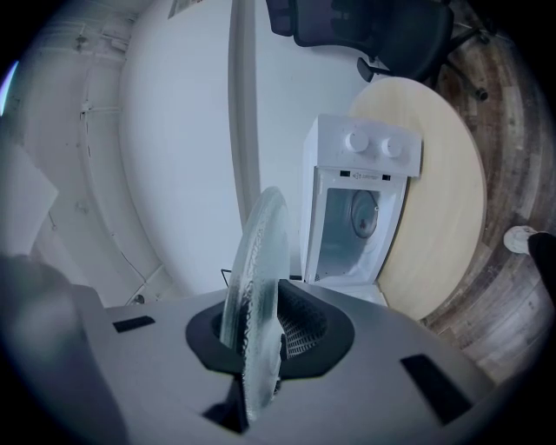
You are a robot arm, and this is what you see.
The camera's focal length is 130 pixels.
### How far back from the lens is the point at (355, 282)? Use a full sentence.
From the viewpoint of this photo, the point at (355, 282) is 14.0 inches away.

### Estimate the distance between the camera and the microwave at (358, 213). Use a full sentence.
The camera sees the microwave at (358, 213) at a depth of 17.9 inches.

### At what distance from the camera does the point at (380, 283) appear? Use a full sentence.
In this image, the depth of the point at (380, 283) is roughly 12.9 inches.

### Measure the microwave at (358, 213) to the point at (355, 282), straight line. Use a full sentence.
The 3D distance between the microwave at (358, 213) and the point at (355, 282) comes to 9.8 inches.

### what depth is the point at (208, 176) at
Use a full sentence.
Relative to the camera, the point at (208, 176) sits at a depth of 37.1 inches.

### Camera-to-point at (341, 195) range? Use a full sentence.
The distance between the lens and the point at (341, 195) is 20.0 inches.

